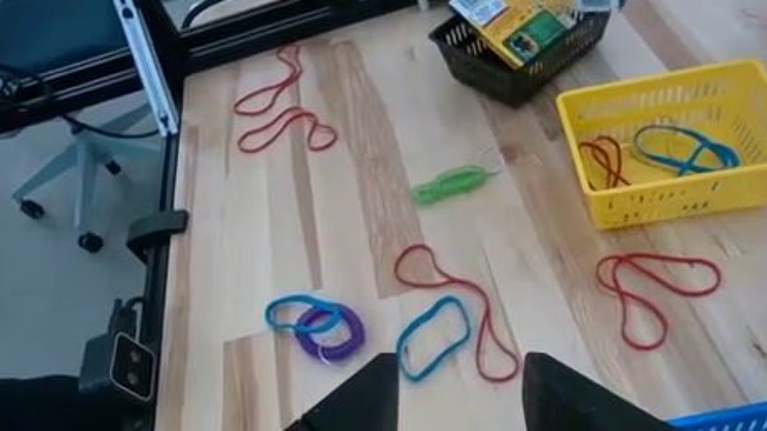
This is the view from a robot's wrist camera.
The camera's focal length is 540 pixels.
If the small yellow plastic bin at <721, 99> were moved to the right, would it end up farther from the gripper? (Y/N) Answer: Y
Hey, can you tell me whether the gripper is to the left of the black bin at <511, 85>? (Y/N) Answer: Y
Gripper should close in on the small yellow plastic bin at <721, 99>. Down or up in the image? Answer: up
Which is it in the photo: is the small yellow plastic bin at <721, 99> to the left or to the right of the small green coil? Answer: right
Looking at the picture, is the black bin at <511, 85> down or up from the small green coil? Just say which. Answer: up
